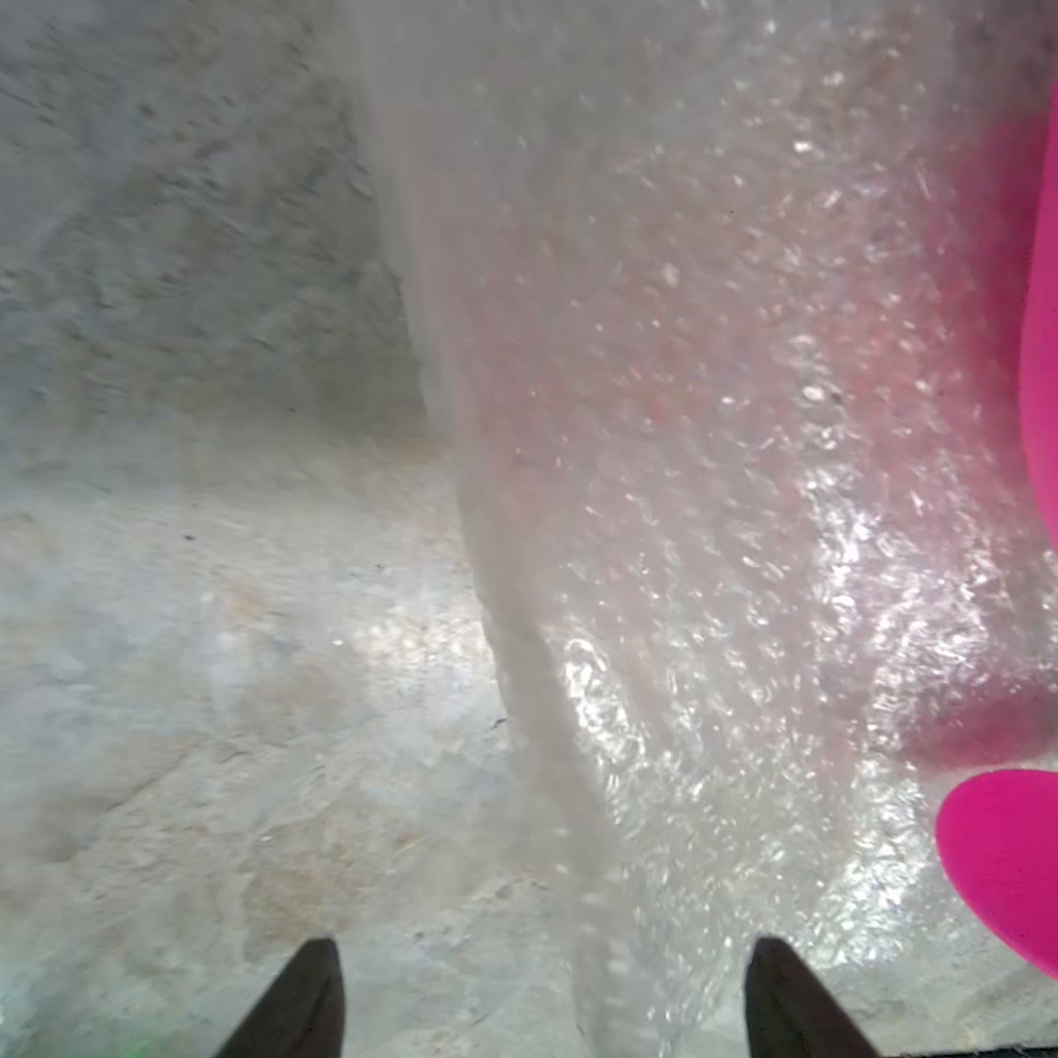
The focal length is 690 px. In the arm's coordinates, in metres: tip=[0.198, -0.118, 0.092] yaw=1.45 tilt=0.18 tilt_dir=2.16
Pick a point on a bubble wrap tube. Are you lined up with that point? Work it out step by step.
Bubble wrap tube: at (709, 155)
Where the gripper would land: (498, 656)
Gap right in the image ≈ 0.045 m
Gap up in the image ≈ 0.105 m
Image right, in the arm's axes = (cos(yaw), sin(yaw)) = (cos(1.45), sin(1.45)) = (0.121, 0.993)
Image up, in the arm's axes = (-sin(yaw), cos(yaw)) = (-0.993, 0.121)
Move = gap right × image right + gap up × image up = 0.045 × (0.121, 0.993) + 0.105 × (-0.993, 0.121) = (-0.099, 0.057) m
Goal = tip + move = (0.198, -0.118) + (-0.099, 0.057) = (0.099, -0.061) m
Distance to move = √((-0.099)² + 0.057²) = 0.114 m
Lined up (within 0.02 m)? 0.114 ≥ 0.02, so no
